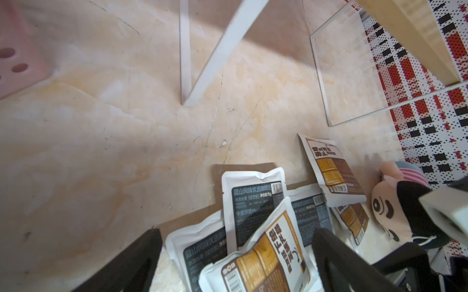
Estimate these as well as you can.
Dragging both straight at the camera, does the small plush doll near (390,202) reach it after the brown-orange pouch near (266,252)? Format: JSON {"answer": "yes"}
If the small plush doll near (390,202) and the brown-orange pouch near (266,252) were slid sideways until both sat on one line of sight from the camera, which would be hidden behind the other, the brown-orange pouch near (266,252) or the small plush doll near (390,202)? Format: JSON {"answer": "the small plush doll"}
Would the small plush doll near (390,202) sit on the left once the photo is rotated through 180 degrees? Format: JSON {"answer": "yes"}
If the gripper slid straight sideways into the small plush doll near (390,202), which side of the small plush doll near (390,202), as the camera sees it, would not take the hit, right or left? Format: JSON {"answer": "right"}
